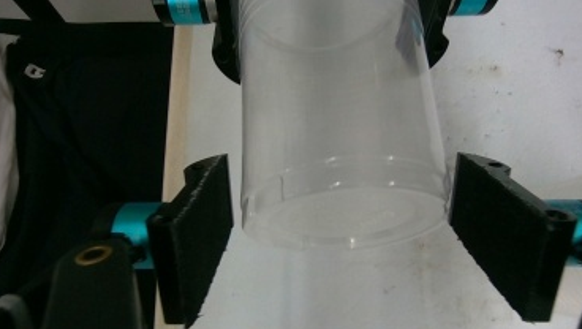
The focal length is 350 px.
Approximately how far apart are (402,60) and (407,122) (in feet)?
0.06

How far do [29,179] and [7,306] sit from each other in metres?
0.33

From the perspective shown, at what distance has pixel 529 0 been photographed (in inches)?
9.65

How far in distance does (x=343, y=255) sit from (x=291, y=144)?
4.96 inches

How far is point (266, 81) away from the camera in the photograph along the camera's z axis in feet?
0.34

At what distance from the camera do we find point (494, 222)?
8.2 cm

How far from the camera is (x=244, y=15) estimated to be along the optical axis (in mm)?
111

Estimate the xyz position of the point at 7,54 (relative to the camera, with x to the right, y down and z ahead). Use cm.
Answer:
(-30.0, -11.6, 37.2)

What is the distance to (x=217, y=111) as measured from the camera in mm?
229

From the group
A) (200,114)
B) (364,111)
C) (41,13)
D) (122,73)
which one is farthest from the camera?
(41,13)

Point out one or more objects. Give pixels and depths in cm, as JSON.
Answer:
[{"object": "cup", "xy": [334, 130], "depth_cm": 9.4}]

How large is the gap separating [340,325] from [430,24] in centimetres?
16.1

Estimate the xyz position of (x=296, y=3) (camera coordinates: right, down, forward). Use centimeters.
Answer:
(0.2, -4.8, 10.1)

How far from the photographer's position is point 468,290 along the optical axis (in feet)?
0.64

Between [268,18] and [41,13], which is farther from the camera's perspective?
[41,13]

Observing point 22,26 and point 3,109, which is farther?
point 22,26

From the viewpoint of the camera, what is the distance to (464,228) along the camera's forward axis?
99 mm

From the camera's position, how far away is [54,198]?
33.6 centimetres
